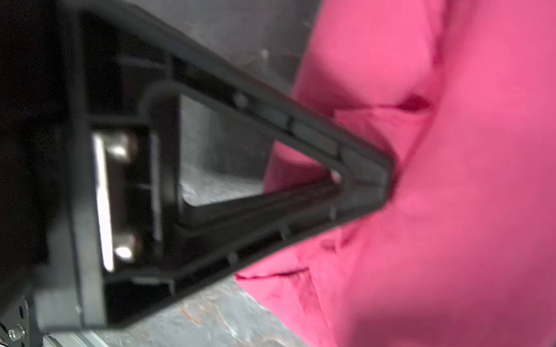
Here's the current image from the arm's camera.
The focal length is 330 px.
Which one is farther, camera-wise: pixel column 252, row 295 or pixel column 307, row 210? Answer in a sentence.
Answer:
Looking at pixel column 252, row 295 and pixel column 307, row 210, the one further back is pixel column 252, row 295.
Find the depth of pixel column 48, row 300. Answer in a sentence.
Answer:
From the look of it, pixel column 48, row 300 is 7.1 cm from the camera.
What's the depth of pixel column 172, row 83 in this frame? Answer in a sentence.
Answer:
From the look of it, pixel column 172, row 83 is 6.7 cm from the camera.
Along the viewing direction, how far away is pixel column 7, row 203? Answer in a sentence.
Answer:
Pixel column 7, row 203 sits 5.8 cm from the camera.
